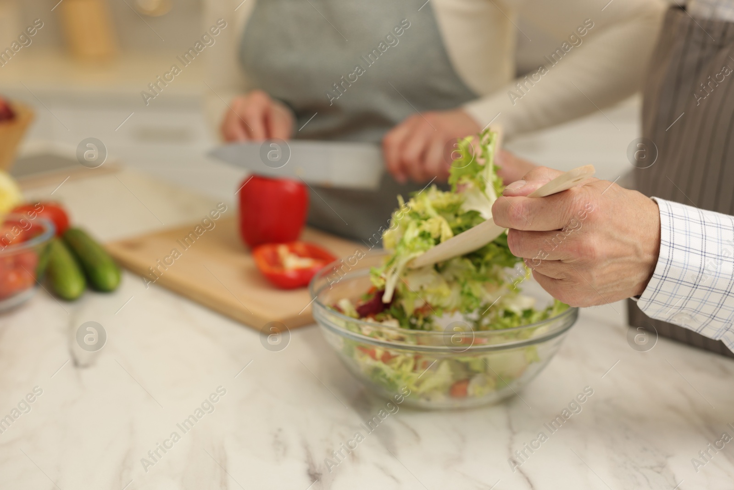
From the look of it, the wooden cutting board located at (x=222, y=271) is 116.2 cm from the camera.
Comparing the cucumber located at (x=93, y=260) with the wooden spoon located at (x=490, y=227), the nearer to the camera is the wooden spoon.
The straight-line distance between the surface at (x=283, y=231) and the wooden spoon located at (x=490, y=227) is 46.0 cm.
Seen from the camera, of the surface at (x=712, y=2) and the kitchen knife the further one is the kitchen knife.
The Euclidean distance from the wooden cutting board located at (x=222, y=271) to the kitchen knife located at (x=308, y=161) measures 16.7 cm.
The surface at (x=283, y=231) lies at roughly 124.4 cm from the camera.
From the lens, the surface at (x=380, y=155) is about 118.4 cm away.
